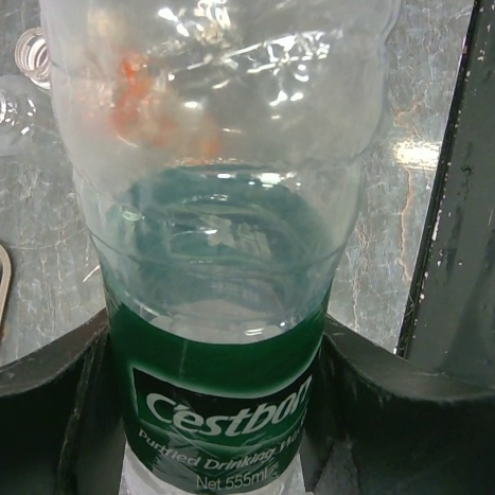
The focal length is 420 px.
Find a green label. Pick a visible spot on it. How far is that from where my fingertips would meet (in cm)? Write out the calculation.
Where the fingertips would meet: at (213, 294), depth ≈ 14.9 cm
Green label: at (215, 412), depth ≈ 8.3 cm
Forward = object depth − fingertip depth = 8.3 − 14.9 = -6.6 cm
Right of the fingertips ≈ 0.1 cm
Down from the fingertips ≈ 1.6 cm
Distance = √(forward² + right² + down²) = √((-6.6)² + 0.1² + 1.6²) = 6.8 cm
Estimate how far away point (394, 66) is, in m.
0.364
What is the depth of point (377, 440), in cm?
6.4
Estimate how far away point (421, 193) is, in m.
0.356
